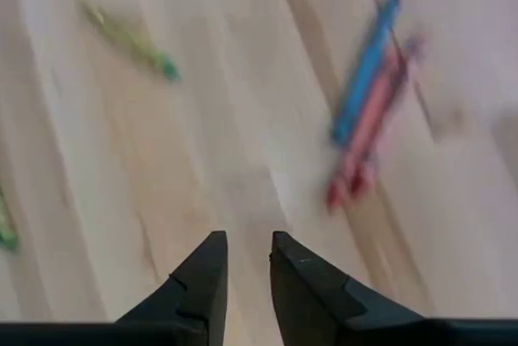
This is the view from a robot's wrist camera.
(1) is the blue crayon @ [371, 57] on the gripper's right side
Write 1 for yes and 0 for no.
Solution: 1
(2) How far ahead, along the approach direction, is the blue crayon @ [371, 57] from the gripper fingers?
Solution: Only counting the approach direction, the blue crayon @ [371, 57] is forward of the fingertip plane by 4.1 in.
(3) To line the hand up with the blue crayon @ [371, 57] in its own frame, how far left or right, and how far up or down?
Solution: The alignment correction needed for the blue crayon @ [371, 57] in the tool frame is 2.7 in right and 2.2 in up.
